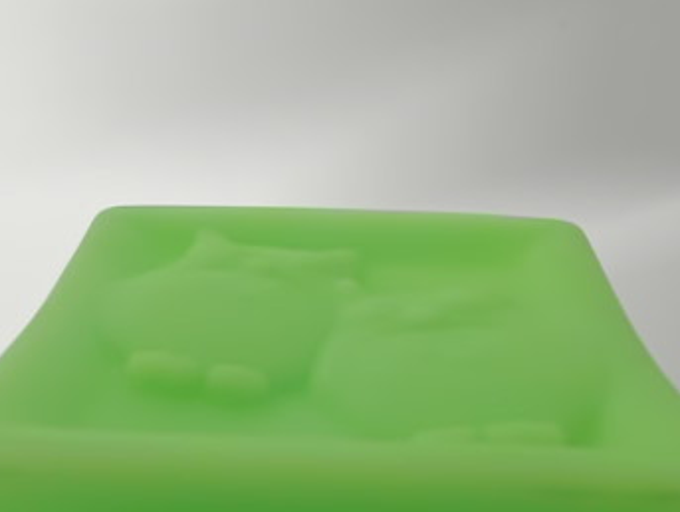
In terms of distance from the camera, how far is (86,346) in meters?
0.084

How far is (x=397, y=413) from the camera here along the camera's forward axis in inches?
3.07

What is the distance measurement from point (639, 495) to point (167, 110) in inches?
6.76

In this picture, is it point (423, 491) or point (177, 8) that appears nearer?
point (423, 491)

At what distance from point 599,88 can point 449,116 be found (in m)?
0.034

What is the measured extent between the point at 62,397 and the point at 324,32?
155 mm

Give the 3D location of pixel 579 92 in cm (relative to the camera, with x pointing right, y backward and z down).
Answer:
(5.4, -22.4, -3.7)

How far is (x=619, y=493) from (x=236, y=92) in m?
0.167

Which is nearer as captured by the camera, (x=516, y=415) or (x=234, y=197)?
(x=516, y=415)

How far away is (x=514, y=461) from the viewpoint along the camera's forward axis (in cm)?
7.3

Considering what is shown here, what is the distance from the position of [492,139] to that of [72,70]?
96mm

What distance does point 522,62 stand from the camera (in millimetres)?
222

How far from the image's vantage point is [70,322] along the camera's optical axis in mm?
86

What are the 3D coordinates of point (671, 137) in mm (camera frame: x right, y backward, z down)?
(75, -227, -27)

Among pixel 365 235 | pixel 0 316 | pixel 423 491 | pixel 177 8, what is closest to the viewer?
pixel 423 491

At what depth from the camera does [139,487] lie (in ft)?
0.236

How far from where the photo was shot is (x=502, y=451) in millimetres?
74

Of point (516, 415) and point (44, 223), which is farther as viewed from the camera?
point (44, 223)

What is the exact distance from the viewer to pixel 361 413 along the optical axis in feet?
0.257

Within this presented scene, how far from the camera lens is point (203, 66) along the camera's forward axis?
22.3 cm

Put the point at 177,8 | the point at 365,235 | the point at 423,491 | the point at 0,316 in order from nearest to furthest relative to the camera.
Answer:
the point at 423,491
the point at 365,235
the point at 177,8
the point at 0,316

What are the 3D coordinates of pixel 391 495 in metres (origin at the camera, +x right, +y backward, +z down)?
(0.004, -0.072, 0.017)
